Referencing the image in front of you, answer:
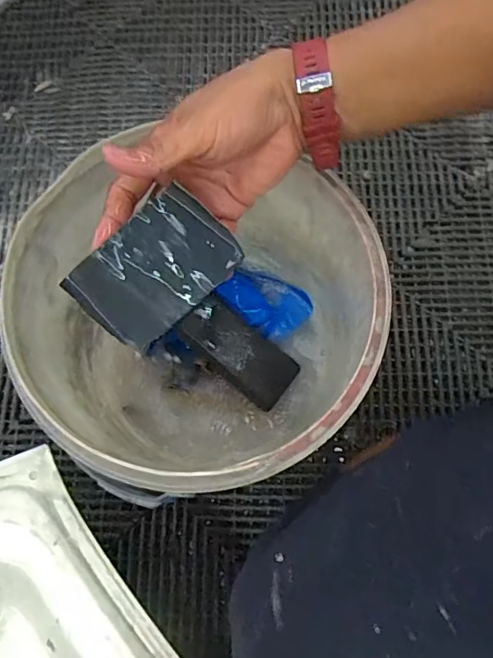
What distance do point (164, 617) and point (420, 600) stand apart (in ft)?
1.281

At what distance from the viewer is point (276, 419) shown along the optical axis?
1.918ft

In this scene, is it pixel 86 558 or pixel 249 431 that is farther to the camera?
pixel 249 431

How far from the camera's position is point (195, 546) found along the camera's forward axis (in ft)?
2.066

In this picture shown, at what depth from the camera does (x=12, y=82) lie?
83.6 cm

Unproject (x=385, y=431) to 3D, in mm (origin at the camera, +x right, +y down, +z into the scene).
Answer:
(175, 129, 654)

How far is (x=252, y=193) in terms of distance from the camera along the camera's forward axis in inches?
14.75

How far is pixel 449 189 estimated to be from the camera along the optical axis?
75.9 centimetres

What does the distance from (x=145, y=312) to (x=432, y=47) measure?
239mm

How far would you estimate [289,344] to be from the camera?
60.9 centimetres

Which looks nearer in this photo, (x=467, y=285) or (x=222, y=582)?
(x=222, y=582)

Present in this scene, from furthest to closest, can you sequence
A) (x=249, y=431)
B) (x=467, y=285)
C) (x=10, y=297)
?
1. (x=467, y=285)
2. (x=249, y=431)
3. (x=10, y=297)

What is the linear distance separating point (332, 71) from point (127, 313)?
20.3cm

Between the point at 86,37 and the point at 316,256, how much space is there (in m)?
0.605

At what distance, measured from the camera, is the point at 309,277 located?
1.837ft

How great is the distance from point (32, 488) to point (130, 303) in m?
0.221

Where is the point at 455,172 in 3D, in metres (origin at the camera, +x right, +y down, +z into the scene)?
(0.308, -0.231, 0.767)

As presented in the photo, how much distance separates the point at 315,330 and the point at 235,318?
0.096 m

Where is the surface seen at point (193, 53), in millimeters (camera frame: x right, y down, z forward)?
(-85, -442, 835)

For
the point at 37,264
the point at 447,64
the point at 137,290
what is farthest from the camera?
the point at 37,264

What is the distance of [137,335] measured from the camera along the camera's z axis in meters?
0.362

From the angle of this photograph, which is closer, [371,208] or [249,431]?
[249,431]

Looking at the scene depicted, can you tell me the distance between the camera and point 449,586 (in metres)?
0.304
